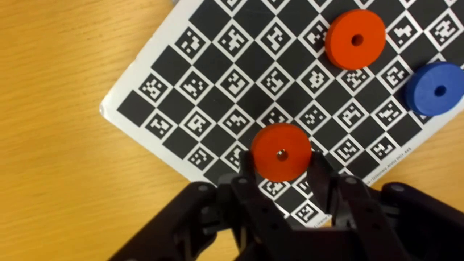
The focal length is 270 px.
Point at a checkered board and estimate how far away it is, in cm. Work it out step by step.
Location: (231, 73)
Opposite edges: (109, 92), (402, 92)
Apparent span = 402 − 109 = 293 px
Actual span ≈ 20.7 cm
Distance from the camera = focal length × actual span ÷ apparent span = 270 × 20.7 ÷ 293 = 19.1 cm
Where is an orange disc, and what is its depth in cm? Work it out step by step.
Location: (281, 145)
Opposite edges: (274, 124), (289, 180)
Apparent span = √((289 − 274)² + (180 − 124)²) = 58 px
Actual span ≈ 3.7 cm
Distance from the camera = focal length × actual span ÷ apparent span = 270 × 3.7 ÷ 58 = 17.2 cm
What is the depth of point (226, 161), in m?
0.206
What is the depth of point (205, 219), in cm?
11.4
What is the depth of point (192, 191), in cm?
11.5
